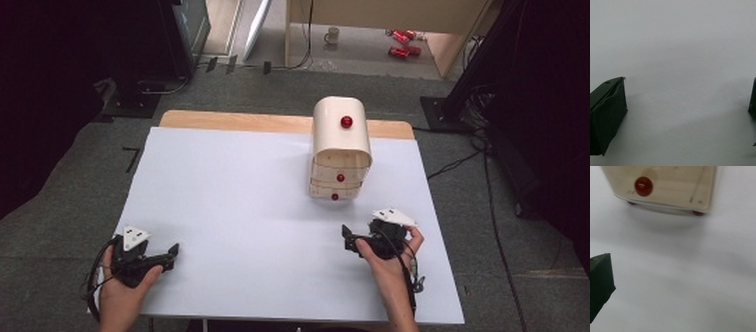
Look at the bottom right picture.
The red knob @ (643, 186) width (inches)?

about 0.8 inches

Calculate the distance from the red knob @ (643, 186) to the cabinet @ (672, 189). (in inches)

about 1.5 inches

